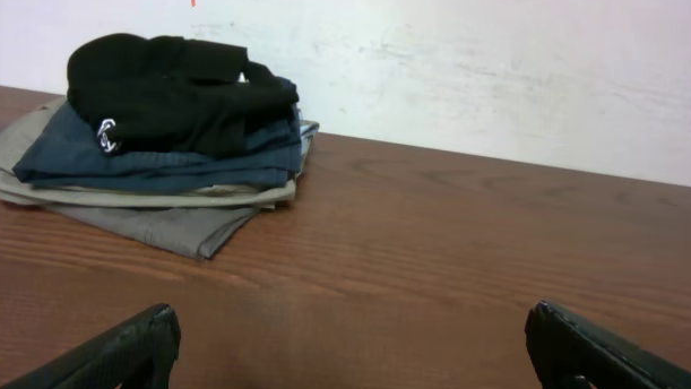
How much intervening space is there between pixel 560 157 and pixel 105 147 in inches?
26.31

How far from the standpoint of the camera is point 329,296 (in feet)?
1.040

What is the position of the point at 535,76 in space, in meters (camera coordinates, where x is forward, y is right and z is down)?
(0.561, 0.296, -0.185)

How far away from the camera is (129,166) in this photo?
336 millimetres

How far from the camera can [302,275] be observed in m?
0.334

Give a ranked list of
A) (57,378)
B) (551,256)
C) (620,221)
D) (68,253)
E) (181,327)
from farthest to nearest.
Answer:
(620,221) > (551,256) > (68,253) > (181,327) > (57,378)

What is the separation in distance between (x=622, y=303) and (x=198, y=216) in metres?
0.433

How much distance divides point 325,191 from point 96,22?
16.36 inches

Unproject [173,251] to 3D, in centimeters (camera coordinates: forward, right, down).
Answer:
(32.1, -14.9, 4.9)

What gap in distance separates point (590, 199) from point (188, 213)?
575mm

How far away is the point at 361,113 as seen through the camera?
59.2 cm

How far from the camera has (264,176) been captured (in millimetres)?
361

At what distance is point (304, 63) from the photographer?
0.553m

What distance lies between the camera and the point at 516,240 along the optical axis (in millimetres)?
435

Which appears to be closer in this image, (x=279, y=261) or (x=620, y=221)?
(x=279, y=261)

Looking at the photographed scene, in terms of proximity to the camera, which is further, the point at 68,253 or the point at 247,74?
the point at 247,74

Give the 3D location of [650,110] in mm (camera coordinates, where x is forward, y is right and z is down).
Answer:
(590, 508, -140)

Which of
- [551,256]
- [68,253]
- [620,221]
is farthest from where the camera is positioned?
[620,221]

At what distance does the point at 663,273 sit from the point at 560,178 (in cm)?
22.5

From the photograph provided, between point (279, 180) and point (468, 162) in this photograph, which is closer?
point (279, 180)

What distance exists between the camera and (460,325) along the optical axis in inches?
12.33

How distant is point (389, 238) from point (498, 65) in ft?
1.125

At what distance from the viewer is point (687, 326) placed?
1.170 ft
